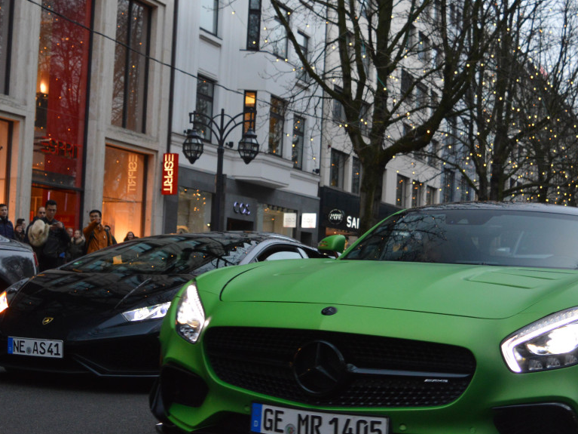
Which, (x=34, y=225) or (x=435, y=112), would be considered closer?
(x=34, y=225)

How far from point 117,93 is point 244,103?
6.43 m

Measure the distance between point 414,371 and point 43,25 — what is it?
20.2m

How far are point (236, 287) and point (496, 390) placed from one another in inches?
54.0

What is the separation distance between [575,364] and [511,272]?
920 millimetres

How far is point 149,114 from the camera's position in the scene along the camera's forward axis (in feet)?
86.7

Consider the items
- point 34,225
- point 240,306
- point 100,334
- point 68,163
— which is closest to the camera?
point 240,306

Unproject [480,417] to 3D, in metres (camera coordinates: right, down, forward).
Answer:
(0.72, 0.75, 3.38)

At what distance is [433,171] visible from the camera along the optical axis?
50.6 metres

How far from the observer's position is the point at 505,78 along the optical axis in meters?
25.1

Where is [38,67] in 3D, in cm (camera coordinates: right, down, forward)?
(-594, -355, 2183)

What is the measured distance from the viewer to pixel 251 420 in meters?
3.68

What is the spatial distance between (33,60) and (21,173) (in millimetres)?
2638

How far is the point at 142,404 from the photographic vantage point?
595cm

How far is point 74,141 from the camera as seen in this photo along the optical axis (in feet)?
76.5

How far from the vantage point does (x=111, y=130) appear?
80.4 feet

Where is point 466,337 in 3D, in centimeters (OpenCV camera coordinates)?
(69, 46, 347)

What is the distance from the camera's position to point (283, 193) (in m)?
33.4

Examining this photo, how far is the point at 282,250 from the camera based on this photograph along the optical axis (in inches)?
316

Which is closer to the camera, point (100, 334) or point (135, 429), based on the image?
point (135, 429)

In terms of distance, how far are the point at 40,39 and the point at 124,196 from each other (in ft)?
17.9

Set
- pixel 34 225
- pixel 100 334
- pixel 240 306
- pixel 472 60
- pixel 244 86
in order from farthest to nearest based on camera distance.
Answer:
pixel 244 86 → pixel 472 60 → pixel 34 225 → pixel 100 334 → pixel 240 306

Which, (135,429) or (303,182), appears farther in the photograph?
(303,182)
